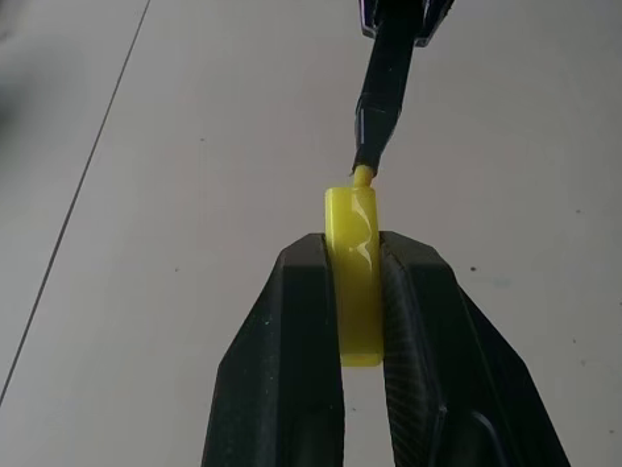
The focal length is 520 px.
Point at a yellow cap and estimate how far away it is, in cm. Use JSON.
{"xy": [349, 205], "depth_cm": 9.4}
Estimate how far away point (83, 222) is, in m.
0.267
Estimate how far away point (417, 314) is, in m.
0.068
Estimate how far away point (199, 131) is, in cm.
28.7
